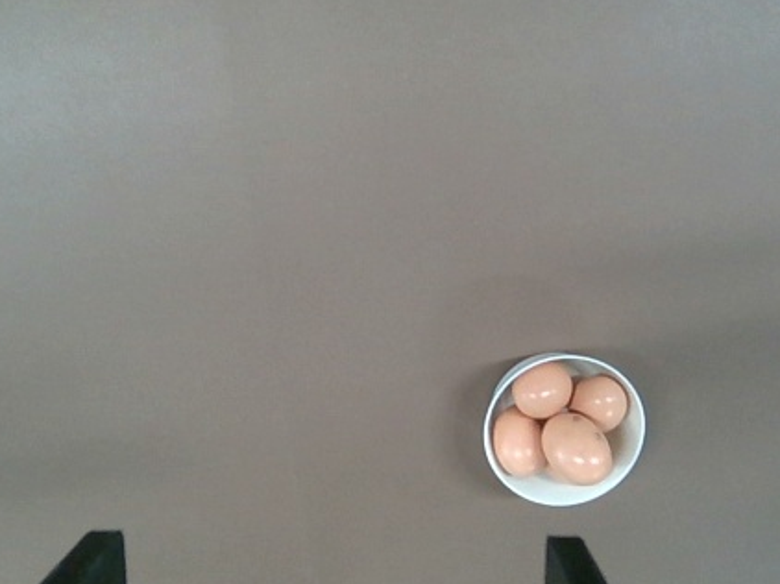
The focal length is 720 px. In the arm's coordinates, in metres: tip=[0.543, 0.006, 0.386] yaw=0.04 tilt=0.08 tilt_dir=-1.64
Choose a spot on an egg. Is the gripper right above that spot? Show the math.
Egg: pixel (575, 446)
Spot straight below the gripper: (373, 272)
Offset right in the picture ≈ 0.141 m
Offset up in the picture ≈ -0.113 m
Picture right, in the arm's axes = (cos(yaw), sin(yaw)) = (cos(0.04), sin(0.04)) = (0.999, 0.040)
Picture up, in the arm's axes = (-sin(yaw), cos(yaw)) = (-0.040, 0.999)
Move = offset right · picture right + offset up · picture up = 0.141 · (0.999, 0.040) + (-0.113) · (-0.040, 0.999) = (0.145, -0.107) m
Target = tip + move = (0.543, 0.006) + (0.145, -0.107) = (0.688, -0.101) m
Length of the move = √(0.145² + (-0.107)²) = 0.180 m
Lined up (within 0.02 m)? 0.180 ≥ 0.02, so no
